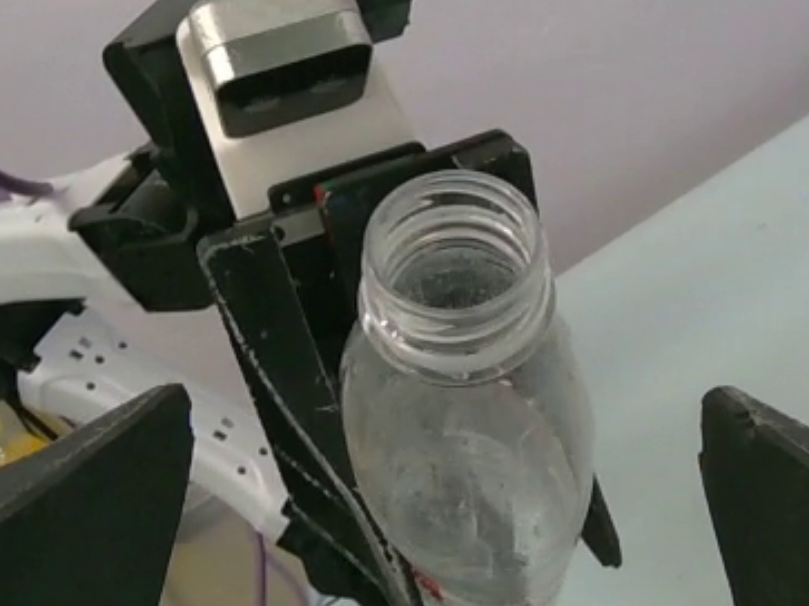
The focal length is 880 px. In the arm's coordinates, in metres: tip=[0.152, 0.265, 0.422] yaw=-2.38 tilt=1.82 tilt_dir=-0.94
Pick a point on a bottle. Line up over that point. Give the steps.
Bottle: at (478, 471)
Going straight down, the gripper lands: below the picture
Offset right in the picture ≈ -0.007 m
Offset up in the picture ≈ 0.013 m
Picture right, in the arm's axes = (cos(yaw), sin(yaw)) = (cos(-2.38), sin(-2.38)) = (-0.724, -0.690)
Picture up, in the arm's axes = (-sin(yaw), cos(yaw)) = (0.690, -0.724)
Move = offset right · picture right + offset up · picture up = -0.007 · (-0.724, -0.690) + 0.013 · (0.690, -0.724) = (0.014, -0.005) m
Target = tip + move = (0.152, 0.265) + (0.014, -0.005) = (0.166, 0.260) m
Distance to move = √(0.014² + (-0.005)²) = 0.015 m
Lined up already (within 0.02 m)? 0.015 < 0.02, so yes
